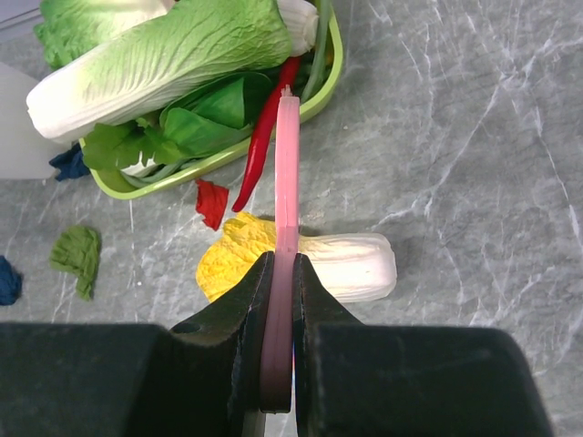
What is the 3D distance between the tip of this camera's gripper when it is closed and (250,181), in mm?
228

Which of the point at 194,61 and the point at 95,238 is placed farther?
the point at 95,238

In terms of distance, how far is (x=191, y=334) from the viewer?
0.066 meters

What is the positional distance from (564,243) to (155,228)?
509mm

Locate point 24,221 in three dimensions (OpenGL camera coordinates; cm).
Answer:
(-46.9, -0.9, -60.6)

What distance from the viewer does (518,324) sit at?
0.376 metres

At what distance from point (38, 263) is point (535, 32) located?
772 millimetres

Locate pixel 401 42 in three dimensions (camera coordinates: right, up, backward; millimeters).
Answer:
(124, 210, -428)

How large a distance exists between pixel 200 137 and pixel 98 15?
18.0 cm

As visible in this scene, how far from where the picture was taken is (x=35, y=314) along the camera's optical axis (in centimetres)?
58.7

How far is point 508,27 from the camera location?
39.3 cm

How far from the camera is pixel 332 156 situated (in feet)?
1.465

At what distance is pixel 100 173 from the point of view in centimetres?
46.2

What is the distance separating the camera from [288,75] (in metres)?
0.395

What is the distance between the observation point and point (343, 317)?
0.263 feet

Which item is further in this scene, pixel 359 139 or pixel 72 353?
pixel 359 139

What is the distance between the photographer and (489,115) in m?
0.395

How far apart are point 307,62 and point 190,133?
6.31 inches

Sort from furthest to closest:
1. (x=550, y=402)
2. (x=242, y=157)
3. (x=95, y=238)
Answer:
(x=95, y=238), (x=242, y=157), (x=550, y=402)

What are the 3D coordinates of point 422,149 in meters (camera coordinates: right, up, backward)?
(0.144, 0.078, -0.415)

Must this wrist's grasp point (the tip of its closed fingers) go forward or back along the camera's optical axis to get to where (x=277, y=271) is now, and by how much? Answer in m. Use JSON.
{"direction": "back", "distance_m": 0.028}

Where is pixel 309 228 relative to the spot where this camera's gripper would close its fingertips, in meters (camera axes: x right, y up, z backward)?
(0.019, 0.003, -0.302)

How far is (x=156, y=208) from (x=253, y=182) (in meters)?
0.226

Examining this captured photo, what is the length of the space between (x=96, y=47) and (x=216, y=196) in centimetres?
21.6

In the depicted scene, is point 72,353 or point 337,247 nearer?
point 72,353

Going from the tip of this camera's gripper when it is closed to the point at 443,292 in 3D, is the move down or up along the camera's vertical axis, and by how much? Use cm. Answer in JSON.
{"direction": "down", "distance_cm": 6.7}

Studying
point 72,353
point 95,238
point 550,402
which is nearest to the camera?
point 72,353
